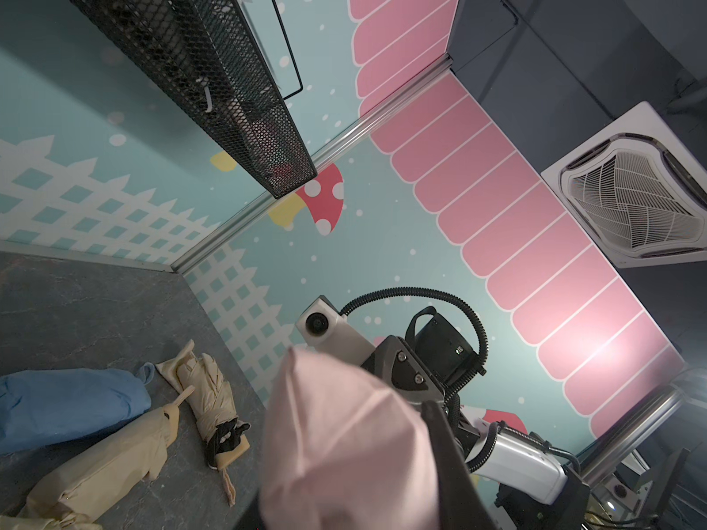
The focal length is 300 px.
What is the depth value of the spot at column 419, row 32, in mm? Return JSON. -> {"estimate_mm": 688}
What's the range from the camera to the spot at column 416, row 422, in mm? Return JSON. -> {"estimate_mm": 78}
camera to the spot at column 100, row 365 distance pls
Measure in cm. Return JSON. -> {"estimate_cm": 42.8}
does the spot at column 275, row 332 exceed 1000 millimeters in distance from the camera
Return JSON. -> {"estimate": false}
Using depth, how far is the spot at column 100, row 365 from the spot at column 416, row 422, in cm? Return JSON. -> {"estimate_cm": 51.7}
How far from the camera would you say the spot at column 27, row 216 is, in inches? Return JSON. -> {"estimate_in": 17.4}
